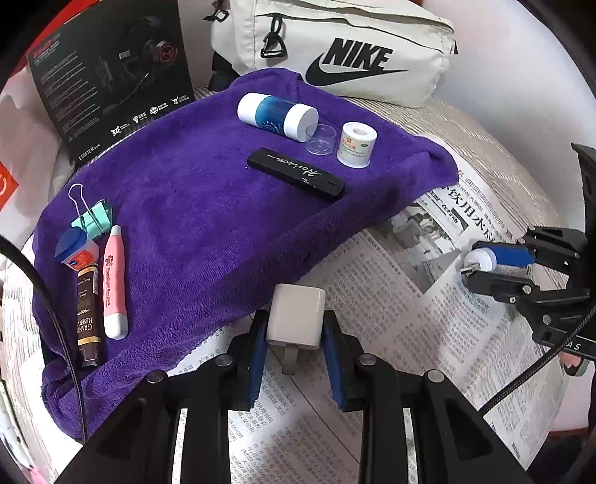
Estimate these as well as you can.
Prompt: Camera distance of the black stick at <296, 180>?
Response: ~15.9 centimeters

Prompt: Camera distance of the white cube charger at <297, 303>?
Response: ~10.7 centimeters

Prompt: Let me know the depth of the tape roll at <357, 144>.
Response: ~15.9 centimeters

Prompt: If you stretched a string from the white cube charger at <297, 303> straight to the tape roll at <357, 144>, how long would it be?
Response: ~13.1 centimeters

